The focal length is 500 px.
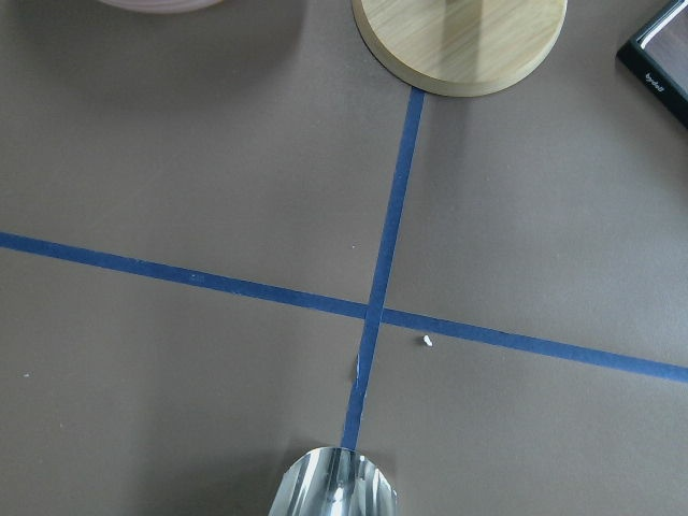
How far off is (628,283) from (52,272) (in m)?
0.384

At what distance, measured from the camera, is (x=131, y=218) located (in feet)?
1.086

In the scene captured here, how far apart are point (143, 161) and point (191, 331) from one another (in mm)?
119

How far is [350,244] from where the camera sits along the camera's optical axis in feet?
1.094

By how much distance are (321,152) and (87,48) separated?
0.176 meters

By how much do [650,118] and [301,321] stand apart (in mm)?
280

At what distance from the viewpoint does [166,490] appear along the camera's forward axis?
1.039 ft

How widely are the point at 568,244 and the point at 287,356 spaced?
20.3 centimetres

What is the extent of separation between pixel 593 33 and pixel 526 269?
0.576 ft

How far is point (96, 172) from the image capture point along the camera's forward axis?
13.11 inches

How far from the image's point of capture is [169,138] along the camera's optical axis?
33.6 cm

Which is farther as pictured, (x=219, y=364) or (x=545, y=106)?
(x=545, y=106)

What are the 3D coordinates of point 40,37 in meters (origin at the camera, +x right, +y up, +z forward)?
(-0.210, 0.151, 0.340)

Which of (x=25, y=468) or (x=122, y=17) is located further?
(x=122, y=17)

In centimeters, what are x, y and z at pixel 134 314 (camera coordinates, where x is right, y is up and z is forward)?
(-13.8, -3.8, 32.6)

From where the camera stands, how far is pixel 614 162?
13.50 inches

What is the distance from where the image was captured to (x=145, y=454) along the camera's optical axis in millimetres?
318

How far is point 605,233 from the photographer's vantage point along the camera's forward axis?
1.111 feet

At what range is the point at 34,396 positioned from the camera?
0.320 m

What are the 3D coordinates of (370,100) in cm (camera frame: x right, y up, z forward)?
(1.7, 10.7, 34.3)
